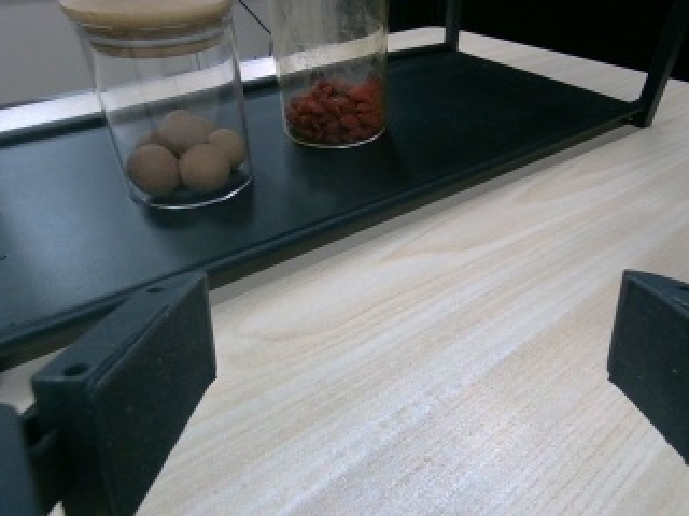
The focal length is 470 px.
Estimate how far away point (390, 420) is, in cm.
14.4
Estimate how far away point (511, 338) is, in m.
0.170
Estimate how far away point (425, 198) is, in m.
0.231
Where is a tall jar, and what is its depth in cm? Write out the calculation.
Pixel: (158, 41)
Edge pixels: (102, 107), (239, 87)
Apparent size = √((239 - 102)² + (107 - 87)²) = 138 px
Physical size ≈ 5.8 cm
Depth = focal length · physical size / apparent size = 470 · 5.8 / 138 = 19.8 cm
